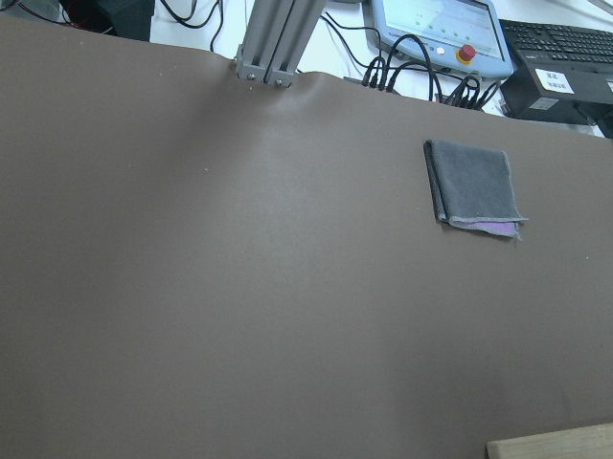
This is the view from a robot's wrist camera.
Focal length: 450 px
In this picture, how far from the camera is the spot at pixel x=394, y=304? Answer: approximately 0.466m
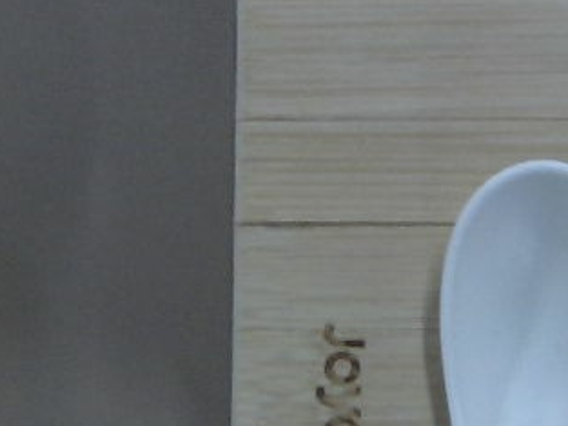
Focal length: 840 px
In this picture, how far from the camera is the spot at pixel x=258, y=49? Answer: approximately 0.182m
